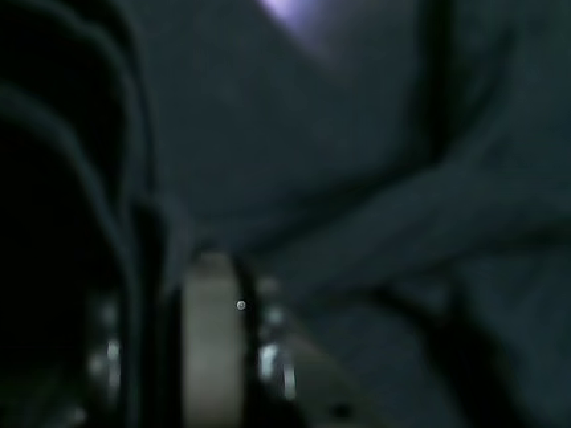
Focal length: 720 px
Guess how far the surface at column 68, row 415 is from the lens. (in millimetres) 82 mm.
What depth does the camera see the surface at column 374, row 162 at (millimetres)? 187 mm.
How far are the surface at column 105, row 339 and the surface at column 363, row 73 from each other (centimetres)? 12.0 cm.
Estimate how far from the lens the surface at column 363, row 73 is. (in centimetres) 19.4 cm.
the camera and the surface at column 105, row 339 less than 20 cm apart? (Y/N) Y.
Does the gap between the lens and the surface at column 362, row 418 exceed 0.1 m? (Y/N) N.
